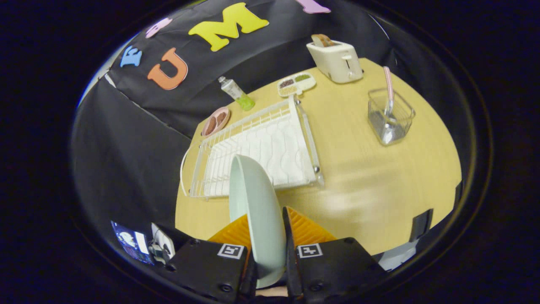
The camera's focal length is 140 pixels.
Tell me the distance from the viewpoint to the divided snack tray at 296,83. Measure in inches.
18.0 inches, roughly.
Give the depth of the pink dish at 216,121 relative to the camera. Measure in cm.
Looks like 65.7 centimeters.
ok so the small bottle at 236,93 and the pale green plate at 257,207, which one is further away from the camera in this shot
It would be the small bottle.
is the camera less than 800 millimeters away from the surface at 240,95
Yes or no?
Yes
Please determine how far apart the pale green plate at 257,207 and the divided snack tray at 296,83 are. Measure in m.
approx 0.528 meters
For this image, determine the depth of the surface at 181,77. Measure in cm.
The camera is 52.2 centimeters from the surface at 181,77.
